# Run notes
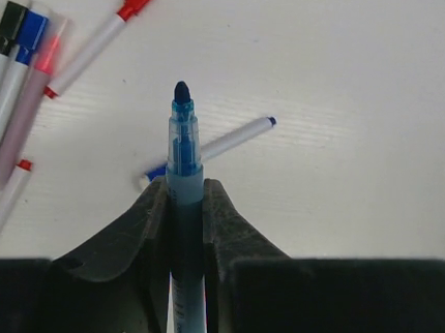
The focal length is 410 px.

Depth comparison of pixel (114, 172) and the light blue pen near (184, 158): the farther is pixel (114, 172).
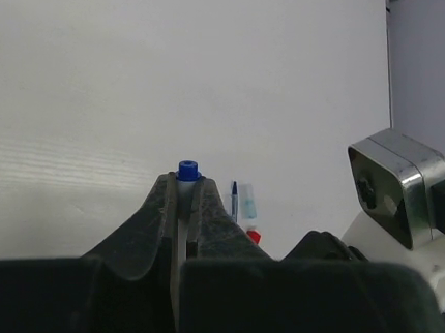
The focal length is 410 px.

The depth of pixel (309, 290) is 3.3 cm.
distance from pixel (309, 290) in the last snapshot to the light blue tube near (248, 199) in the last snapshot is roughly 43.0 cm
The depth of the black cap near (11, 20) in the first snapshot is 23.9 cm.
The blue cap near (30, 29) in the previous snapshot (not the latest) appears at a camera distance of 24.3 cm.
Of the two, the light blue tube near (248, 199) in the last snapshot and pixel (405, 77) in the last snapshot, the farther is pixel (405, 77) in the last snapshot.
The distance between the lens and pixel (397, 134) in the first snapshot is 34.7 cm.
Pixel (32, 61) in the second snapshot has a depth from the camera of 30.6 cm.
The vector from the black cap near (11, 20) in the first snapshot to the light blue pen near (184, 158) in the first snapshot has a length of 19.2 cm.
